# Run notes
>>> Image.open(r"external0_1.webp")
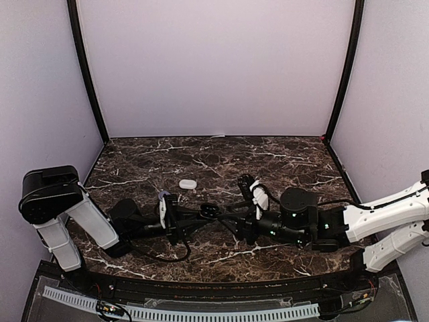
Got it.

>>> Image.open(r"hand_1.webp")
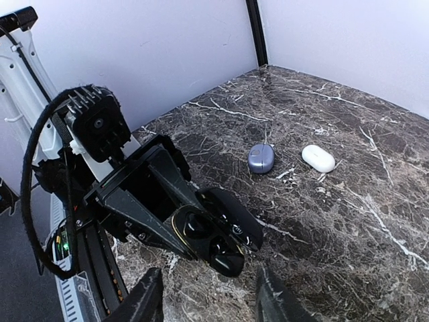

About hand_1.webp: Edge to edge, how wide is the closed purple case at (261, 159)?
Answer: 0.045 m
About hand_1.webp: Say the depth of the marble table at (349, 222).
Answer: 0.280 m
